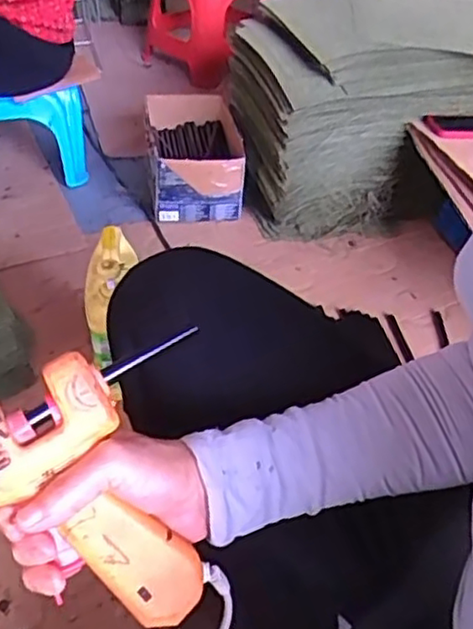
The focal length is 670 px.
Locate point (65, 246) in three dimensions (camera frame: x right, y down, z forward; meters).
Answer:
(-0.309, -0.124, 1.214)

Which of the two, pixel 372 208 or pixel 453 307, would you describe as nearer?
pixel 453 307

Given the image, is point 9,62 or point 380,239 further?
point 380,239

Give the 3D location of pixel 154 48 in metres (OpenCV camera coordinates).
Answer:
(-0.222, -0.721, 1.774)

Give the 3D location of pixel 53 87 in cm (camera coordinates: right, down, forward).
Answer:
(-34.5, -42.7, 123.5)

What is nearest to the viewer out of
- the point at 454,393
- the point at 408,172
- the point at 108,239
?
the point at 454,393

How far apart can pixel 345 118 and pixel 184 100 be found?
1.355ft

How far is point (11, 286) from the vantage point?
1.133 m

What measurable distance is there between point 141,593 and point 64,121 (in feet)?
3.663

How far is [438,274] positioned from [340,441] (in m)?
0.869

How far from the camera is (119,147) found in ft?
5.371

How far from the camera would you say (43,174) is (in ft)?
4.519

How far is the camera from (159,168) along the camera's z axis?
1219 mm

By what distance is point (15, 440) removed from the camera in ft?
1.210

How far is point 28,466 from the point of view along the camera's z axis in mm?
371

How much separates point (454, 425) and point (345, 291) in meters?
0.748

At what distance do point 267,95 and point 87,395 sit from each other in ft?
2.874

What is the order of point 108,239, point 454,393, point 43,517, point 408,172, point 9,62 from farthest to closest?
point 408,172 > point 9,62 > point 108,239 > point 454,393 > point 43,517

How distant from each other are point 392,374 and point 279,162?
2.526ft

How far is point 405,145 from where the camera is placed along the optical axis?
1.194m

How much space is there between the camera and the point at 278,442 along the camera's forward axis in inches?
16.37

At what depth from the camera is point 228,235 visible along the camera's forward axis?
128.4 centimetres
